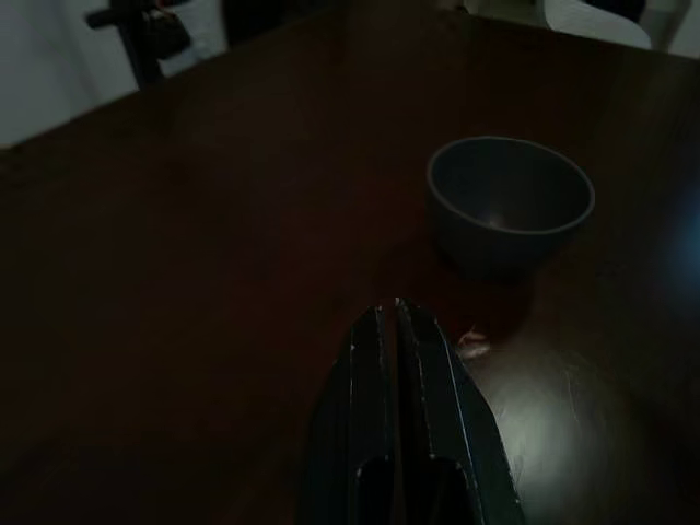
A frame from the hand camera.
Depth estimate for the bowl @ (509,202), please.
The camera sees the bowl @ (509,202) at a depth of 10.6in.

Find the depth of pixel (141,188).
Pixel (141,188) lies at roughly 12.7in from the camera.

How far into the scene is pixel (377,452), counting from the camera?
In camera coordinates, pixel (377,452) has a depth of 2.5in.

